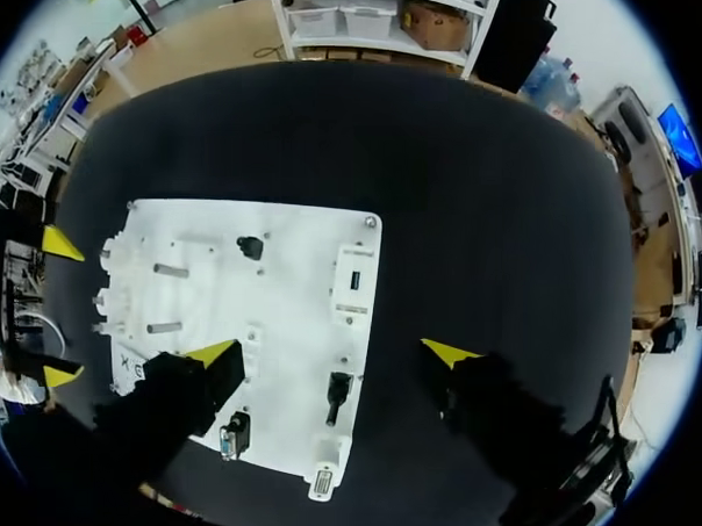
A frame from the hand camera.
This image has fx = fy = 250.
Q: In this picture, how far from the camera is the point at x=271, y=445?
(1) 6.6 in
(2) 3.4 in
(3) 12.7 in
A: 1
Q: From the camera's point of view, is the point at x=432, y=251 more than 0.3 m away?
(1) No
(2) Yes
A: 1
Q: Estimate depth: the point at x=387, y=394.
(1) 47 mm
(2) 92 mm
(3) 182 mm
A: 3
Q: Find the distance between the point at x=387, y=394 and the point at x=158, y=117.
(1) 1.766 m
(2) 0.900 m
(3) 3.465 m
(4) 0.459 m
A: 4
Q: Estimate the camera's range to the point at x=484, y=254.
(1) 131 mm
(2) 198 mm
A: 2
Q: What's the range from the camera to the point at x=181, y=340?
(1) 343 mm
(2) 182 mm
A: 2
